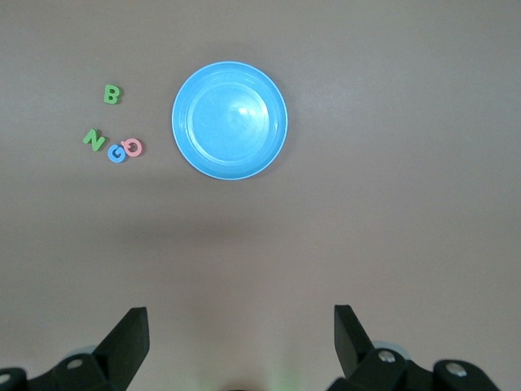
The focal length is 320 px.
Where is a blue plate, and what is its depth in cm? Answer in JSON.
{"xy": [229, 113], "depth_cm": 55.4}
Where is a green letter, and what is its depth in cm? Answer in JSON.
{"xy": [112, 91], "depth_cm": 54.9}
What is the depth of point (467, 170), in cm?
57.1
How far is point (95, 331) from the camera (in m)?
0.65
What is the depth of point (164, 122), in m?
0.56
